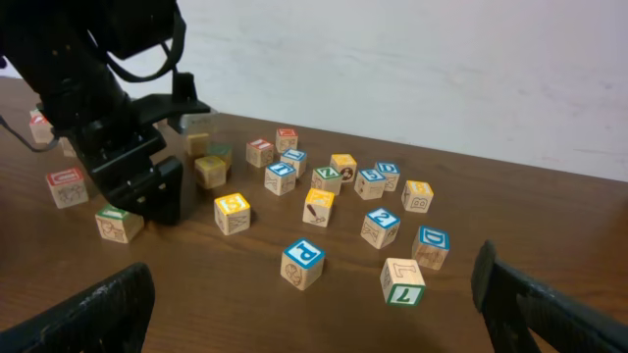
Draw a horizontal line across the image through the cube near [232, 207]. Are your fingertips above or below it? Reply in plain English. In the image, the fingertips are below the cube near [232, 207].
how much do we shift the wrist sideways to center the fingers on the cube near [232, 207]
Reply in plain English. To line the gripper up with the cube near [232, 207], it needs to move 8.6cm to the left.
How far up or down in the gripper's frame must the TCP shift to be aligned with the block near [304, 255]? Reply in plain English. For the arm to point straight at the block near [304, 255], its up/down shift in the gripper's own frame is 11.9cm down.
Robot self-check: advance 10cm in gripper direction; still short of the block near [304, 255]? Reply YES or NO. YES
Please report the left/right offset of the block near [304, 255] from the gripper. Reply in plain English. The off-center distance of the block near [304, 255] from the gripper centerline is 0.7cm to the left.
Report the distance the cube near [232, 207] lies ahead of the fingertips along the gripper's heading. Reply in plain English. Measured along the approach axis, the fingertips are short of the cube near [232, 207] by 22.3cm.
